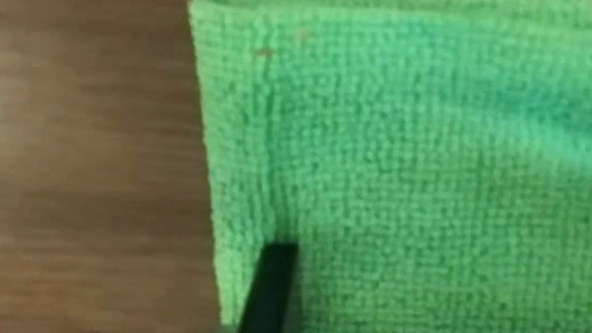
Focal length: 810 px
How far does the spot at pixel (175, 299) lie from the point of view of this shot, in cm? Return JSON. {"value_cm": 17.8}
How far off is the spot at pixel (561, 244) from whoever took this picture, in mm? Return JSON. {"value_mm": 146}
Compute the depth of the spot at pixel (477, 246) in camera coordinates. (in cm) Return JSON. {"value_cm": 14.8}
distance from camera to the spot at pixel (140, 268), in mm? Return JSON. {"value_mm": 177}
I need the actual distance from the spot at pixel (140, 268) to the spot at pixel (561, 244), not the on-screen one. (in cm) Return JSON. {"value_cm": 8.8}
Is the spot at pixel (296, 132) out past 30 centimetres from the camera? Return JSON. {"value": false}
